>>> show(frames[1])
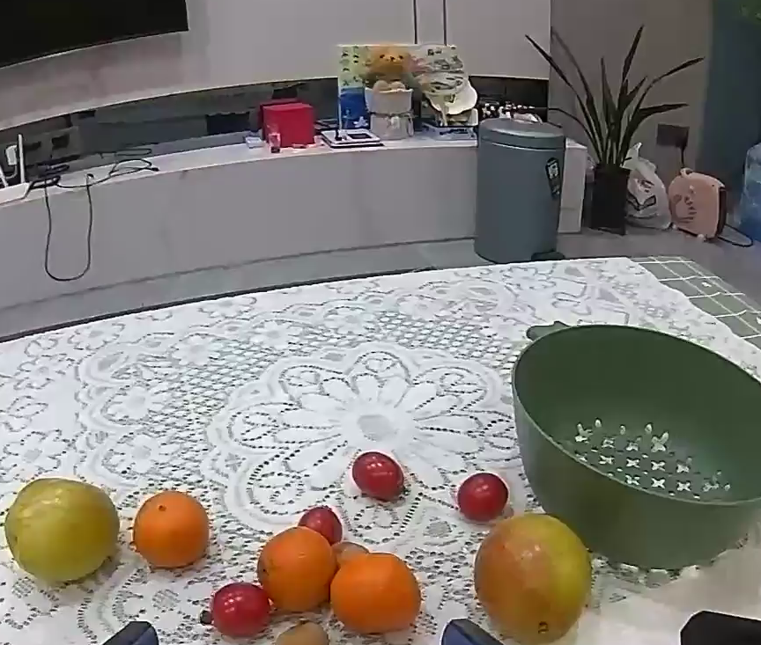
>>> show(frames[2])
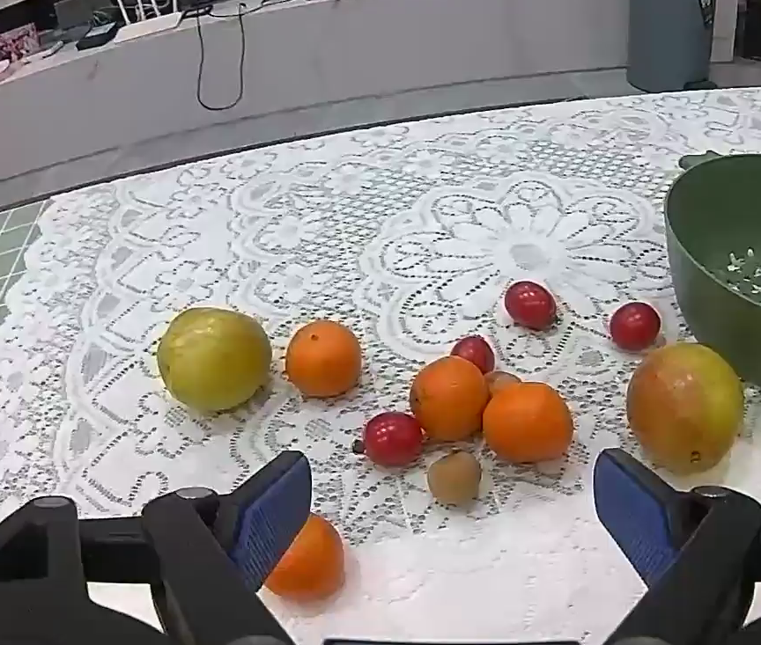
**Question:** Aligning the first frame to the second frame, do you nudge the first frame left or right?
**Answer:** Right.

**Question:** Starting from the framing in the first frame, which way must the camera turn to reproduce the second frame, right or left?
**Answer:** Left.

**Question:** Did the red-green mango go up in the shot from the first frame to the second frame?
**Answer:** Yes.

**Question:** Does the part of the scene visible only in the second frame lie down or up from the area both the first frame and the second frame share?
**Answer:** Down.

